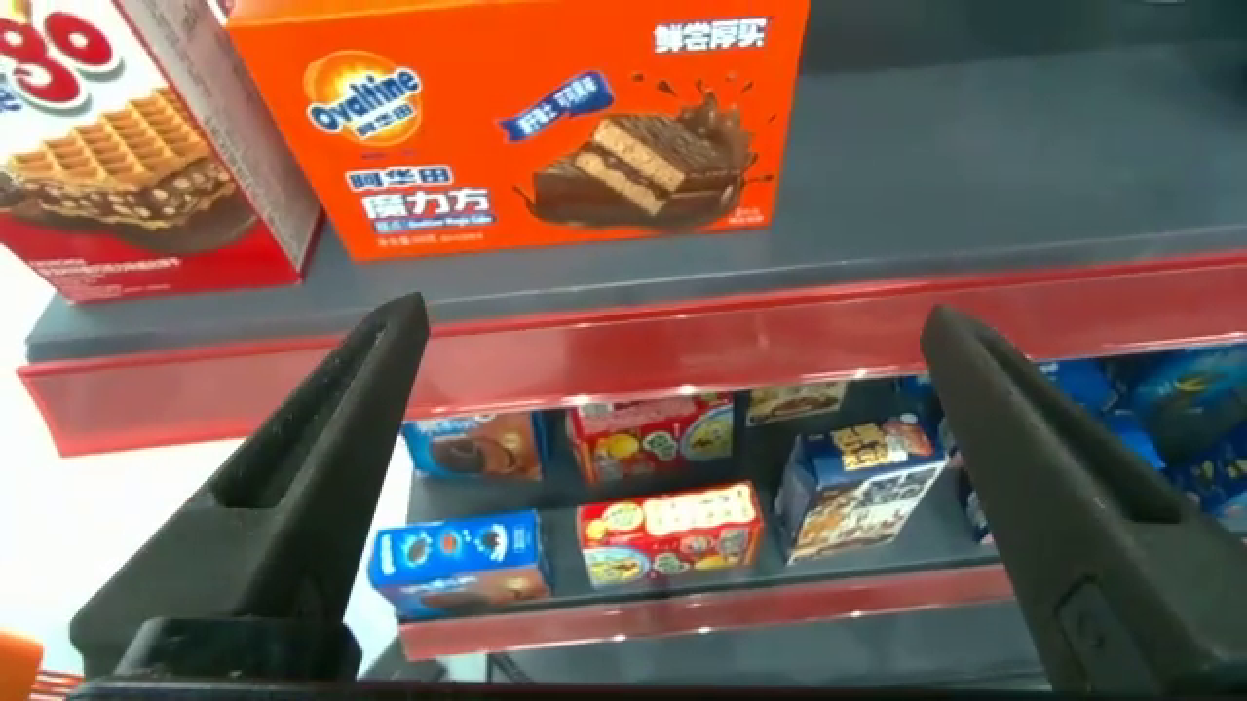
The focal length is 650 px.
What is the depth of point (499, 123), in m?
0.214
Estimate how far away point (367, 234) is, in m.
0.251
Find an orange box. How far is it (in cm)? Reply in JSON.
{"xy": [519, 127], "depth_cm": 21.6}
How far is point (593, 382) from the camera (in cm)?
25.3
